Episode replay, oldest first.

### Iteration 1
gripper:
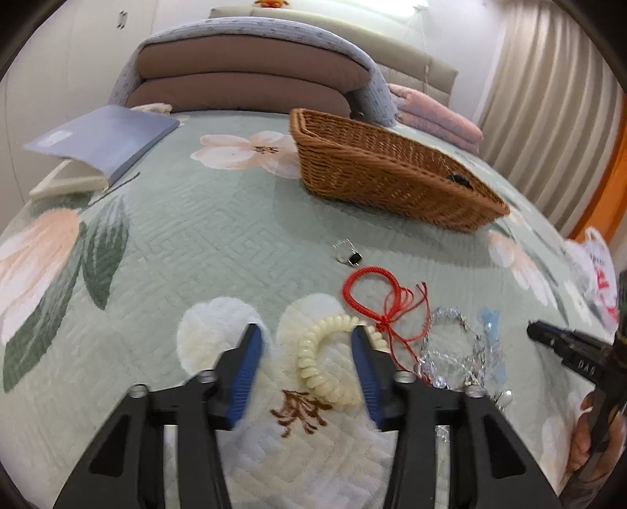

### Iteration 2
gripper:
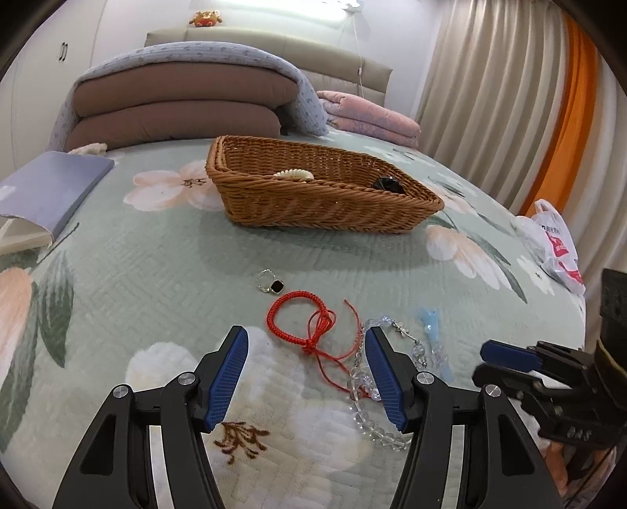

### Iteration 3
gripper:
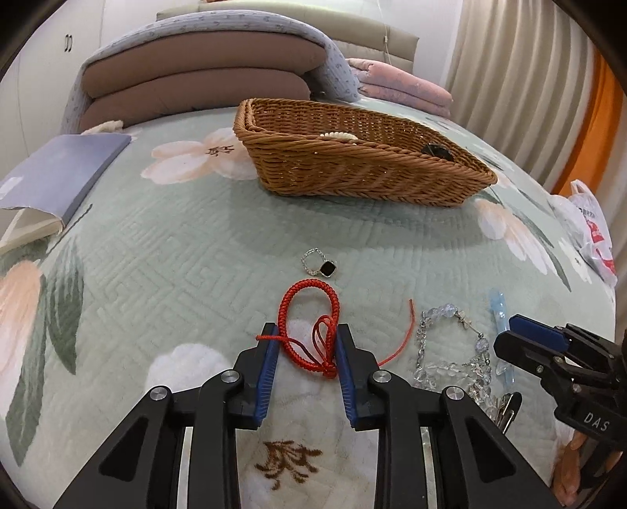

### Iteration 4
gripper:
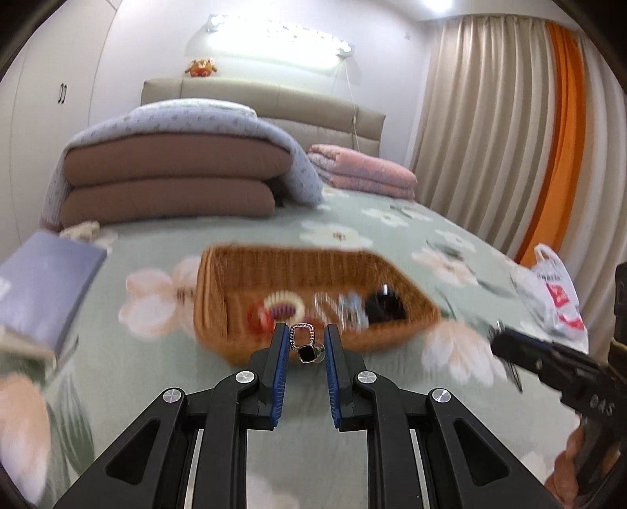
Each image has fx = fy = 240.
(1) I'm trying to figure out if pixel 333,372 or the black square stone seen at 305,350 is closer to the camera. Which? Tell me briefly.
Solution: That's pixel 333,372.
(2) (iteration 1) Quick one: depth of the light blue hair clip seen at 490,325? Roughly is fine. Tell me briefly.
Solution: That's 165 millimeters.
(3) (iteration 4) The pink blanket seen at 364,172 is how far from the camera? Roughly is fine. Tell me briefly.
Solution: Maybe 1267 millimeters.
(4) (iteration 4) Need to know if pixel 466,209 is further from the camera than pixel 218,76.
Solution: yes
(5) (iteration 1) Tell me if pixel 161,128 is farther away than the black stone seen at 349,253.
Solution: yes
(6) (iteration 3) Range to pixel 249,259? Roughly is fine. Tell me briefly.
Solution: About 157 millimeters from the camera.
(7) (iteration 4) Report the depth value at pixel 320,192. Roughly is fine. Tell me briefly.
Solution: I'd say 756 millimeters.
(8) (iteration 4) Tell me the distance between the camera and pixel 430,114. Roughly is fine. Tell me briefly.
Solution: Somewhere near 1720 millimeters.
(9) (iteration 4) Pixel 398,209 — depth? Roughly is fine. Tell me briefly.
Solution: Maybe 1126 millimeters.
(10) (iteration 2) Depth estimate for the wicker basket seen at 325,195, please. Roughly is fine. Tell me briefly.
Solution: Roughly 211 millimeters.
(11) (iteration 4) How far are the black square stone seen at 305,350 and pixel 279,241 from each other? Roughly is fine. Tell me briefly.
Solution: Somewhere around 432 millimeters.
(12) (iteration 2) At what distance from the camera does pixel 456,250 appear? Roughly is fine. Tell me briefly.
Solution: Its depth is about 321 millimeters.
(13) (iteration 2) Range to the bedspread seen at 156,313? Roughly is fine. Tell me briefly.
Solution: About 144 millimeters from the camera.
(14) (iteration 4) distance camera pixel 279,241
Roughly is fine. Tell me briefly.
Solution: It's roughly 534 millimeters from the lens.
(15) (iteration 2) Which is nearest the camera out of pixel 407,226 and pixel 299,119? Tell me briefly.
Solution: I'd say pixel 407,226.
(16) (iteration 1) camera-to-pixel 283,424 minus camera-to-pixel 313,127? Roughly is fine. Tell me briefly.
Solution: Close to -211 millimeters.
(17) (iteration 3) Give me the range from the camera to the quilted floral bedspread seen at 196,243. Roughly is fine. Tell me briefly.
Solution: Looks like 161 millimeters.
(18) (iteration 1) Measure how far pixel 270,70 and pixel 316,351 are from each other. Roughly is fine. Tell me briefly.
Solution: Somewhere around 643 millimeters.
